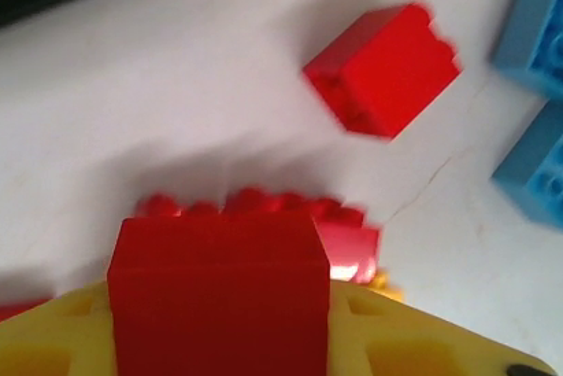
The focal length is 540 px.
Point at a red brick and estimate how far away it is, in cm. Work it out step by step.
Position in the image: (218, 284)
Opposite edges: (114, 327), (326, 327)
Apparent span = 326 - 114 = 212 px
Real span ~ 2.9 cm
Depth = focal length * real span / apparent span = 540 * 2.9 / 212 = 7.4 cm
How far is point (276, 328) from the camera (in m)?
0.07
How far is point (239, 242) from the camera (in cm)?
7.3
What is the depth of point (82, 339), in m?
0.07
